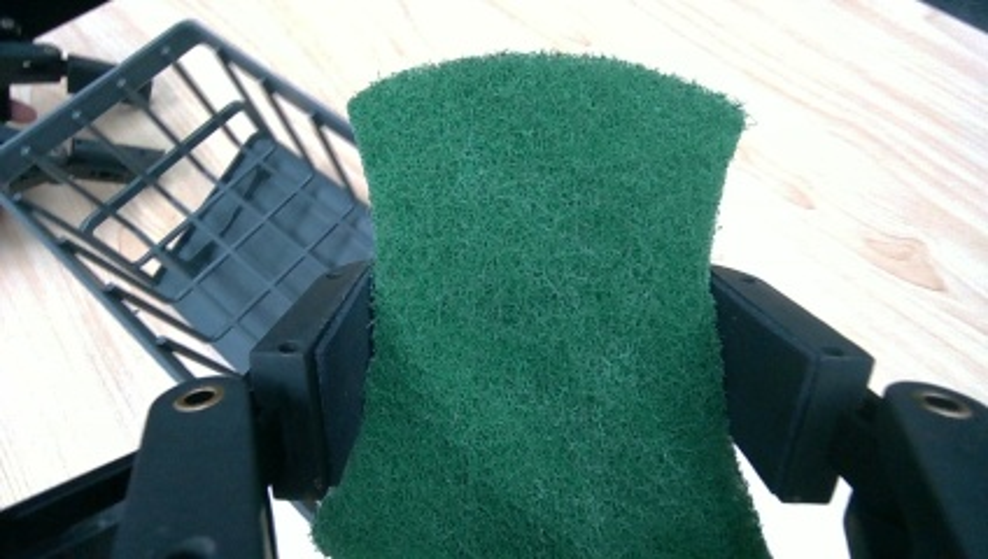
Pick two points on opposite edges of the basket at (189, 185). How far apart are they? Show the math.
True size: about 9.4 cm
Edges: (94, 293), (296, 90)
Apparent size = sqrt((296 - 94)^2 + (293 - 90)^2) = 286 px
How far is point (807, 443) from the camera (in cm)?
6.7
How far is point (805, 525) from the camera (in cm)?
20.1
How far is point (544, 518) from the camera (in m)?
0.072
